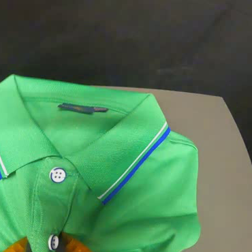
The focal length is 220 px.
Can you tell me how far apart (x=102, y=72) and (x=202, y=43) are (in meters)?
0.347

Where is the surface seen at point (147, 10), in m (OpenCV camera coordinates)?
(0.088, -0.342, 0.500)

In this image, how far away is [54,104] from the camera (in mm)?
196

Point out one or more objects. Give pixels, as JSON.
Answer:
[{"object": "grey table", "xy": [220, 186]}]

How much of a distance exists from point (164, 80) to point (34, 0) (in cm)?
47.9

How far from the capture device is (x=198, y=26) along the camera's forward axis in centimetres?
56.0

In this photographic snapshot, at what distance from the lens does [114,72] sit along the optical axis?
65.8cm

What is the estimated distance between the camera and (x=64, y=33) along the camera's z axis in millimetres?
509

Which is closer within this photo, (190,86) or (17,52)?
(17,52)

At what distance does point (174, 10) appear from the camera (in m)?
0.507

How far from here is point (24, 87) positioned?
0.191m

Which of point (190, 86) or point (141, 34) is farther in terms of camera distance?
point (190, 86)

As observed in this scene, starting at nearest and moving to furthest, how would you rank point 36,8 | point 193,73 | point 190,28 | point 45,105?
point 45,105 → point 36,8 → point 190,28 → point 193,73

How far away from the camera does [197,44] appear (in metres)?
0.616

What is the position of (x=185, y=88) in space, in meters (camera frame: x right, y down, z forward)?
(0.226, -0.156, 0.771)

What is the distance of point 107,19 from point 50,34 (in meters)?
0.157

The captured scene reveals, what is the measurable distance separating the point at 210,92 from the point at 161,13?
0.414 meters

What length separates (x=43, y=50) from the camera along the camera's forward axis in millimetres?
534
